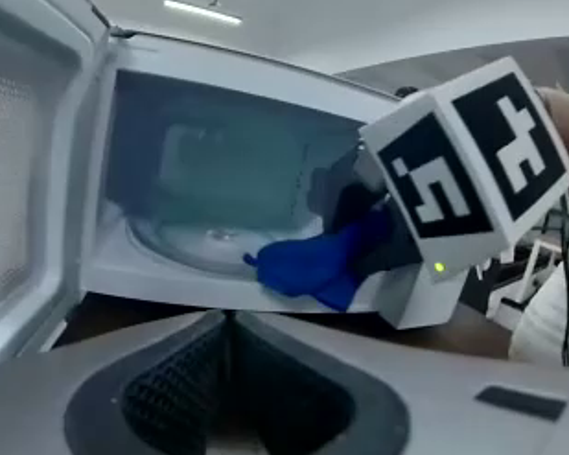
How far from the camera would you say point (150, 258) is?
26.4 centimetres

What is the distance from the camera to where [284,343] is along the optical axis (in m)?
0.09

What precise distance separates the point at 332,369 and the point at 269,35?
538.7cm

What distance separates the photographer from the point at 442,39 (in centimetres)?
217.1

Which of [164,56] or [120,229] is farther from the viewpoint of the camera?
[120,229]

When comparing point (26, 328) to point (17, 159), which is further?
point (26, 328)

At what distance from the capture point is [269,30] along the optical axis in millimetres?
4170

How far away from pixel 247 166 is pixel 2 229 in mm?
428

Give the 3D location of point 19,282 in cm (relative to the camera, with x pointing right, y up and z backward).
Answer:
(-16.1, -4.3, -12.8)

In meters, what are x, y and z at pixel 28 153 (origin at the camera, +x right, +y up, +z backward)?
(-0.145, 0.037, -0.113)

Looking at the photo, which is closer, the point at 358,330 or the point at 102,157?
the point at 102,157

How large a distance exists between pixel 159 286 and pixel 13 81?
0.20 meters

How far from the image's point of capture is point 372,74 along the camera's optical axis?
3.30 metres

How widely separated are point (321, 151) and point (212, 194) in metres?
0.21

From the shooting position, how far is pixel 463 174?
0.329 feet

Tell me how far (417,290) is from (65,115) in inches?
14.33

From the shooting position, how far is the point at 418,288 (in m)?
0.31

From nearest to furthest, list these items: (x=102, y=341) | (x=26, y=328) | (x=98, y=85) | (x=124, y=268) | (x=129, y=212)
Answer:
(x=102, y=341) < (x=26, y=328) < (x=98, y=85) < (x=124, y=268) < (x=129, y=212)

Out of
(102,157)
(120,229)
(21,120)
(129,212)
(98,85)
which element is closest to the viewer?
(21,120)

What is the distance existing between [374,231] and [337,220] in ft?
0.11

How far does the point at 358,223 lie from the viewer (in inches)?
9.86

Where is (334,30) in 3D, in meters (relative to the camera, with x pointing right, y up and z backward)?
(0.817, 2.718, -3.358)

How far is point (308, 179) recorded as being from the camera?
47.9 centimetres
